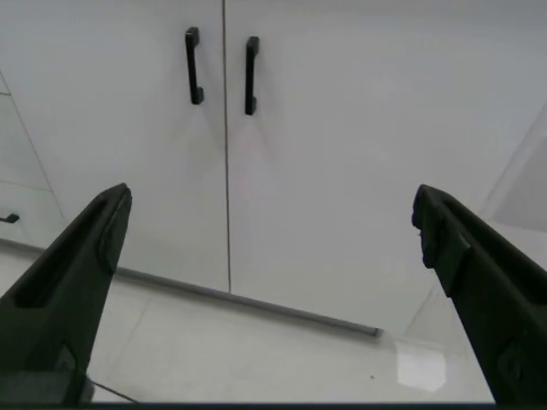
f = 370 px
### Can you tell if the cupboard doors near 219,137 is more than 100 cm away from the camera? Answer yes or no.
no

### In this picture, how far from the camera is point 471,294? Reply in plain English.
Depth: 10 cm.

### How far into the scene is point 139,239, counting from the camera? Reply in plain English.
Roughly 79 cm.

